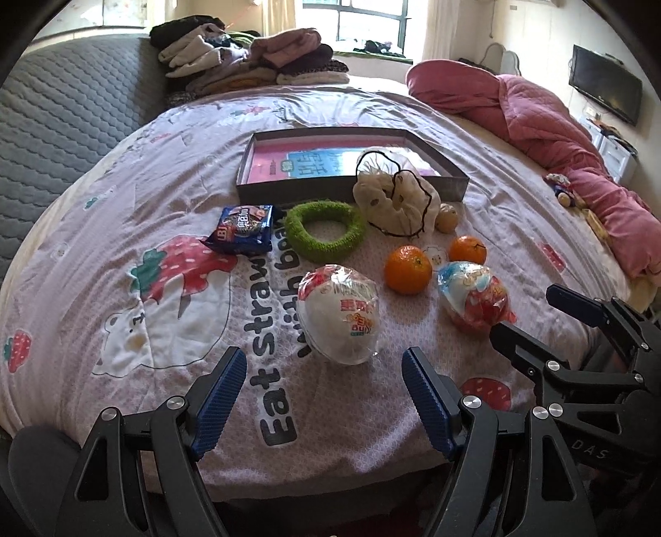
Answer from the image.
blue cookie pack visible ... yes
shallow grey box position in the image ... (289, 188)
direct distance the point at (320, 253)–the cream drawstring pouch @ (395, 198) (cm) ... 11.1
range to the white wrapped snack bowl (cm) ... 13.8
